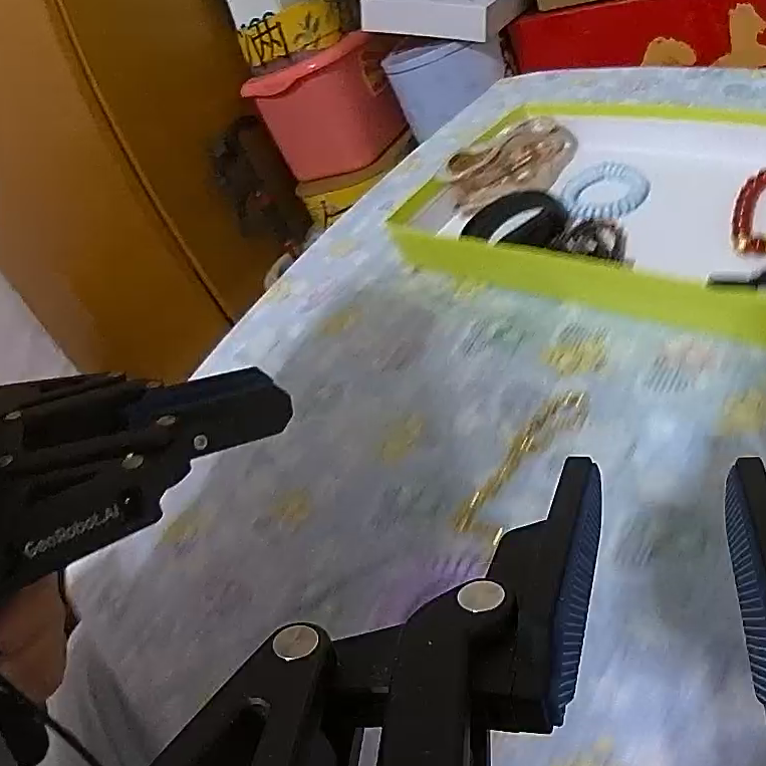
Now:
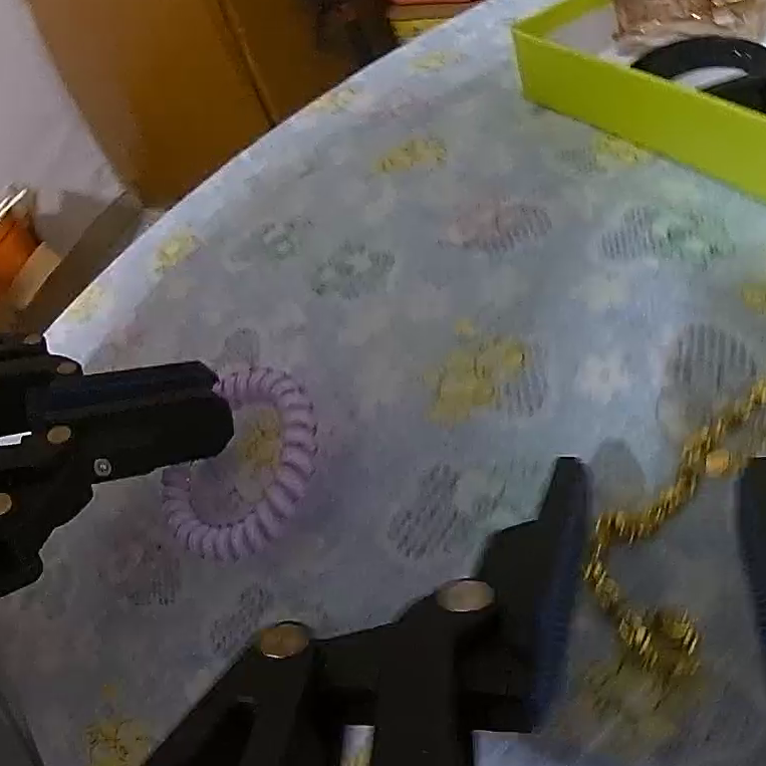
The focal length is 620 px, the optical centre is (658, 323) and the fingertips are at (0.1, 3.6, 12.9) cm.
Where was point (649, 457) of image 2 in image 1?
[494, 455]
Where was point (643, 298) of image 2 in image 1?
[485, 373]
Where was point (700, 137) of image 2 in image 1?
[509, 270]
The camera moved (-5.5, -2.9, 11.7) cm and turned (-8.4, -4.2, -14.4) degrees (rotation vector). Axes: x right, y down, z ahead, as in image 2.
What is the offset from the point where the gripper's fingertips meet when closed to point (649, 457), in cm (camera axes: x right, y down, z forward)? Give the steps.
Match in image 1: (494, 455)
Lens distortion: small
With the camera's turn undone = (494, 455) rotated by (8.4, 4.2, 14.4) degrees = (528, 324)
Parallax in y = 324 - 457 = -133 px
Pixels from centre = 324 - 323 = 1 px
Depth = (focal length * move down - pixels from centre * move ahead) / parallax = (620 * (-2.9) - 1 * 11.7) / (-133) = (-1798 - 11.7) / (-133) = -1809.7 / (-133) = 13.6 cm
Right of the camera = (x - centre x) * depth / focal length = (649 - 658) * 13.6 / 620 = -0.2 cm
Down from the camera = (y - centre y) * depth / focal length = (457 - 323) * 13.6 / 620 = 2.9 cm
From the fingertips = (right, down, depth) - fingertips = (-0.2, 2.9, 13.6) - (0.1, 3.6, 12.9) = (-0.3, -0.7, 0.7) cm
Would the fingertips close on that exact spot? maybe
